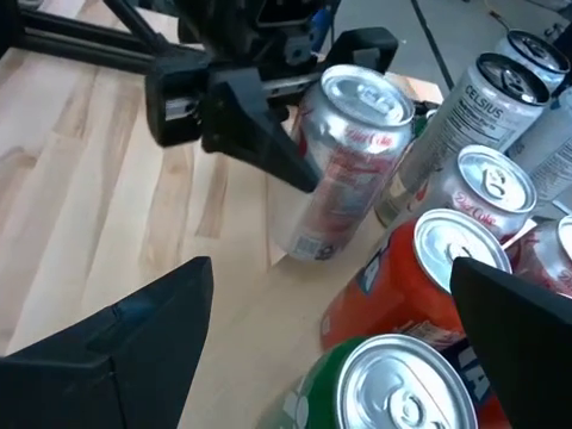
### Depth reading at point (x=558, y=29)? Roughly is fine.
Approx. 3461 mm.

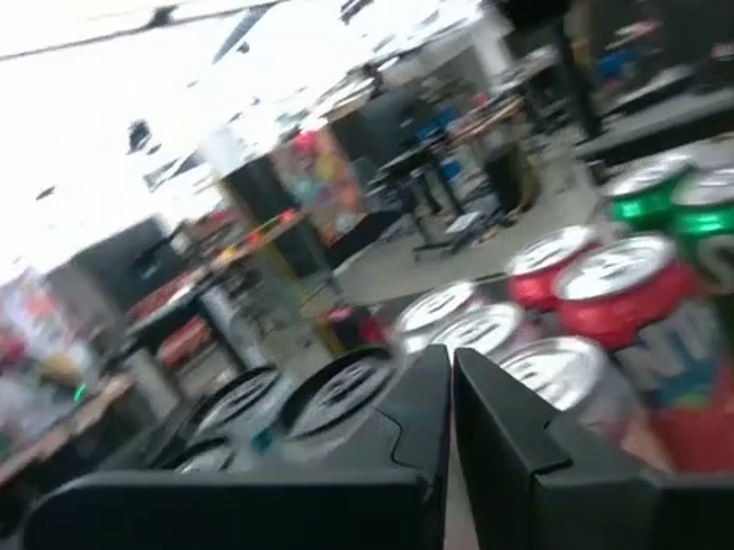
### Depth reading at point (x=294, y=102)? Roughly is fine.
Approx. 5046 mm.

